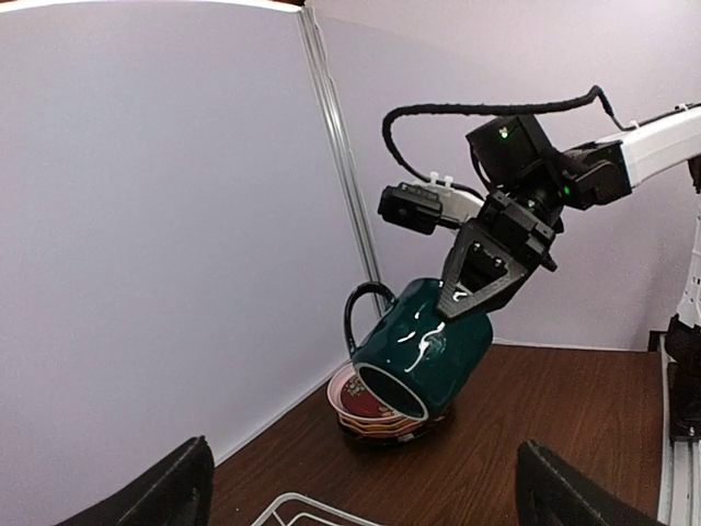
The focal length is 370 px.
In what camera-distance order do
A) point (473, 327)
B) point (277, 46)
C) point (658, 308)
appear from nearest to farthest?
point (473, 327)
point (658, 308)
point (277, 46)

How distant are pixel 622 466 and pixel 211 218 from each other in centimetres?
81.1

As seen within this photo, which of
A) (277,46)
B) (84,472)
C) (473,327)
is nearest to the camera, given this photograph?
(473,327)

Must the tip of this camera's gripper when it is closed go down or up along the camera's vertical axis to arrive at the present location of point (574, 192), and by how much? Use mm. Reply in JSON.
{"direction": "up", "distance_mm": 132}

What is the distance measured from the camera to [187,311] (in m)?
0.631

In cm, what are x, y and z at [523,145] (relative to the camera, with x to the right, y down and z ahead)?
(15.0, -11.9, 30.4)

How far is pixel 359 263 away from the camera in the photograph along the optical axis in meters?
0.999

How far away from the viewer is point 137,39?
525mm

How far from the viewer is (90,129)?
0.483m

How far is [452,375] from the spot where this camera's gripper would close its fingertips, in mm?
183

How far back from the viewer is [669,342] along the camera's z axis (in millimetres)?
419

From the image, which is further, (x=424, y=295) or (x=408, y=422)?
(x=408, y=422)

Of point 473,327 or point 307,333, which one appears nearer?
point 473,327

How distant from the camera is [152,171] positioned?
58.0 centimetres

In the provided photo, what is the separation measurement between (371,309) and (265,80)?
0.664 meters

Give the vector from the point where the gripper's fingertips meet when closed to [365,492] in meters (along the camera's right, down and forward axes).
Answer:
(0.006, 0.276, 0.398)

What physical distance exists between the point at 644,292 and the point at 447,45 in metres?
0.659

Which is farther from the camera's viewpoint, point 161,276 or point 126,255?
point 161,276

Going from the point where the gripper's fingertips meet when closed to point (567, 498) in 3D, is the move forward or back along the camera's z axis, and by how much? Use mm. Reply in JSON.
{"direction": "back", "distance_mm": 31}

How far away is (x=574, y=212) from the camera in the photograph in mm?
645

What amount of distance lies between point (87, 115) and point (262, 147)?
1.269 ft

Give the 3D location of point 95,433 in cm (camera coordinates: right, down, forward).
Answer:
(-44.8, 26.9, 47.4)

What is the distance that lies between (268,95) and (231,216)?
12.24 inches

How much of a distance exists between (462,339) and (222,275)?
54.9cm

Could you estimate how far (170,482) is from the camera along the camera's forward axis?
0.227 feet

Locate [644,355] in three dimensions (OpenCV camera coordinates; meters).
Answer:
(0.557, 0.159, 0.564)

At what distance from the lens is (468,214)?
31.8 cm
